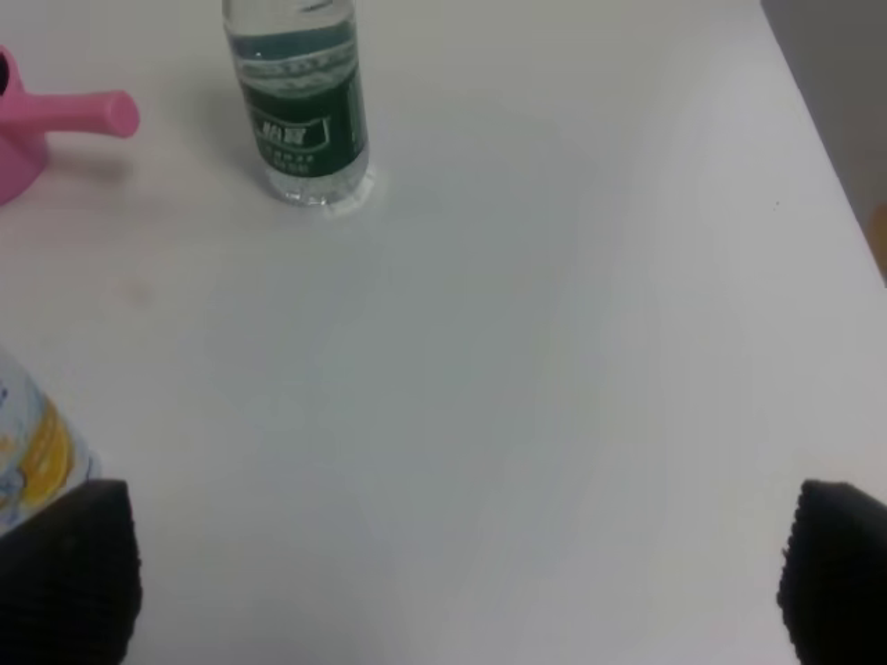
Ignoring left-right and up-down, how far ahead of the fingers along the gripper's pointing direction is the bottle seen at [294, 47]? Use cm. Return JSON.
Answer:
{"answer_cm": 31.3}
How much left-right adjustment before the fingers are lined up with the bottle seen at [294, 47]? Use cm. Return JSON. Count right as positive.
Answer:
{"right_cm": -7.1}
